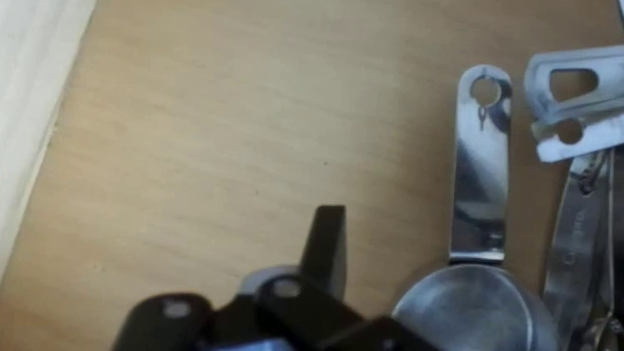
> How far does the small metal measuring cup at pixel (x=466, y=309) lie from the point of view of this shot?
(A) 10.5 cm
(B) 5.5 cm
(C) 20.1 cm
C
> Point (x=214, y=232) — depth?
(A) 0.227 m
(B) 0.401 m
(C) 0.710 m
A
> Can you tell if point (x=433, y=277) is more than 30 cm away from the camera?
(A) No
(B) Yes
A
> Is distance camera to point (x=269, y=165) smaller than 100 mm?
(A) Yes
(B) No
B
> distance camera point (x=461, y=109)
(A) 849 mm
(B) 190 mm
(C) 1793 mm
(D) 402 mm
B
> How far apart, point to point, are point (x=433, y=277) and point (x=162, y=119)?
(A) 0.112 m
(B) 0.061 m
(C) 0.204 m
A
